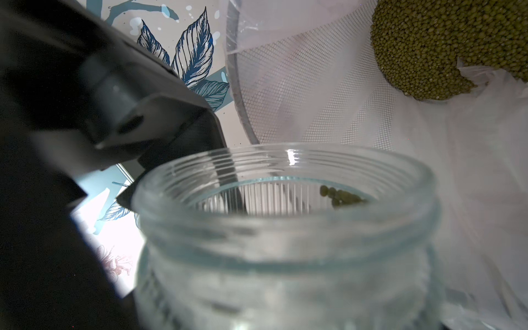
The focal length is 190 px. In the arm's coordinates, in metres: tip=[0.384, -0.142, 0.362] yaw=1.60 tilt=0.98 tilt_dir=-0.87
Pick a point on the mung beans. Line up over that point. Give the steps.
Mung beans: pixel (446, 43)
Spot straight below the gripper: (475, 41)
Gap right in the picture: about -0.022 m
Gap up in the picture: about -0.009 m
Picture right, in the arm's axes = (cos(yaw), sin(yaw)) = (cos(1.60), sin(1.60)) = (-0.029, 1.000)
Picture up, in the arm's axes = (-sin(yaw), cos(yaw)) = (-1.000, -0.029)
Move = gap right * picture right + gap up * picture up = -0.022 * (-0.029, 1.000) + (-0.009) * (-1.000, -0.029) = (0.010, -0.022) m
Target = tip + move = (0.384, -0.142) + (0.010, -0.022) = (0.394, -0.164) m
Distance to move = sqrt(0.010^2 + (-0.022)^2) = 0.024 m
Lined up already (within 0.02 m)? 0.024 >= 0.02, so no
